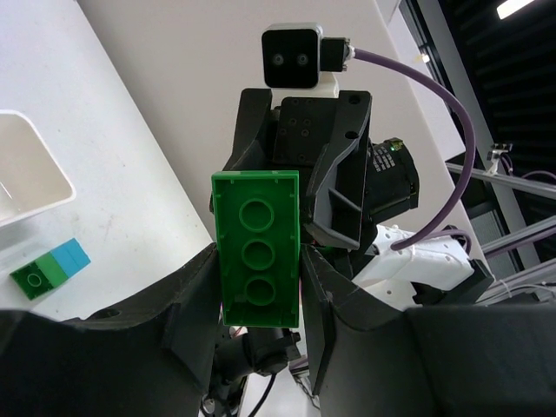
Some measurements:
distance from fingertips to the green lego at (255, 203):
2.4 cm
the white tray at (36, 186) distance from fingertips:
31.2 cm
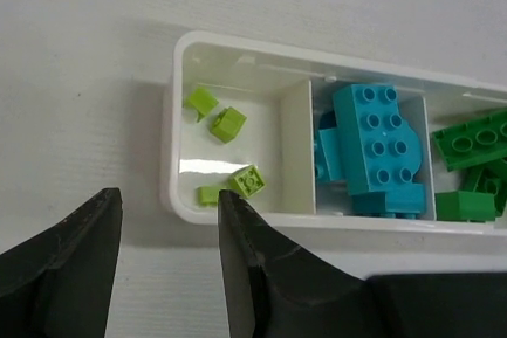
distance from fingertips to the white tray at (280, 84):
15.7 cm
